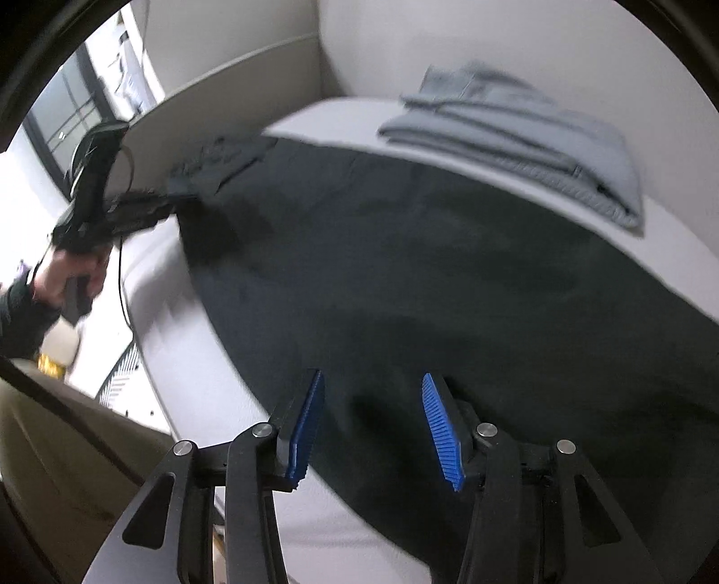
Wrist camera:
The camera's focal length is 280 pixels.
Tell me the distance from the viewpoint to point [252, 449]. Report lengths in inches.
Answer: Around 2.6 in.
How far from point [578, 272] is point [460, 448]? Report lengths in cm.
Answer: I get 18.2 cm.
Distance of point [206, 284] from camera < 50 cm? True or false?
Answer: True.
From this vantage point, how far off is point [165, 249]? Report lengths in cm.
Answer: It's 29.7 cm away.
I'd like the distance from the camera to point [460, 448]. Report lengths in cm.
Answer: Roughly 6.8 cm from the viewpoint.
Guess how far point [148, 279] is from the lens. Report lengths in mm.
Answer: Point [148, 279] sits about 272 mm away.
